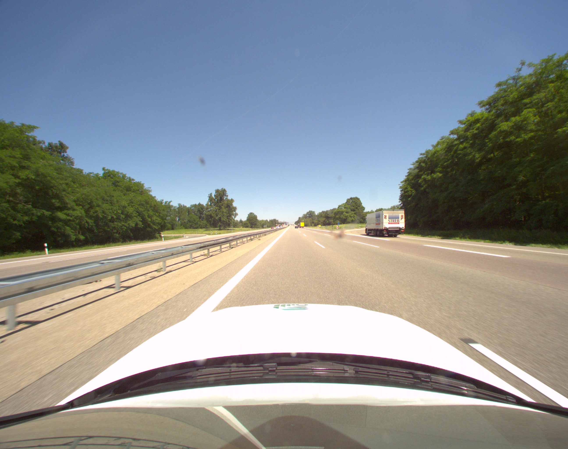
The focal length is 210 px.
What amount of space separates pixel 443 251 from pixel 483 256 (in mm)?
1951

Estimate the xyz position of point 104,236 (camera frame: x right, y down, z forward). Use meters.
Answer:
(-29.94, 2.04, 34.75)

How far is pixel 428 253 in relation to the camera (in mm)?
11081

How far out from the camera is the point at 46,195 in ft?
84.9

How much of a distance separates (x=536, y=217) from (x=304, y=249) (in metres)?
20.9

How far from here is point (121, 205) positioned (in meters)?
36.8

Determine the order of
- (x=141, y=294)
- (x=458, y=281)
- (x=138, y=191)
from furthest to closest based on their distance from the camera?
(x=138, y=191)
(x=458, y=281)
(x=141, y=294)

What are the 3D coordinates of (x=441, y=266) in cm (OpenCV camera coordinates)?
(564, 157, 780)

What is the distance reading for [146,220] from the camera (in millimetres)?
44373

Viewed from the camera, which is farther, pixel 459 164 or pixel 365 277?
pixel 459 164

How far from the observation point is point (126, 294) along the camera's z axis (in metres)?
4.93

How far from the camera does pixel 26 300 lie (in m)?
3.20

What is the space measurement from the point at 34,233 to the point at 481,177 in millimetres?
52602

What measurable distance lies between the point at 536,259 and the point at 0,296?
52.0 feet

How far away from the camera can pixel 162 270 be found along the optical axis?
7.55 m

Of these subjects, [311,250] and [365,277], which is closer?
[365,277]

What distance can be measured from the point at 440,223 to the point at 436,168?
31.9 ft

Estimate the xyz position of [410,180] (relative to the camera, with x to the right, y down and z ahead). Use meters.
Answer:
(25.00, -8.50, 43.45)

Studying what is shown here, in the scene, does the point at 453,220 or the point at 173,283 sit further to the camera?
the point at 453,220

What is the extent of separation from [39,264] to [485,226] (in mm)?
41854

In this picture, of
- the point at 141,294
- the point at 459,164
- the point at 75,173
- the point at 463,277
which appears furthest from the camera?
the point at 75,173

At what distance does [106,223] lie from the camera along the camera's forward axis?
109 ft

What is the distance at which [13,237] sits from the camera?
21.1m
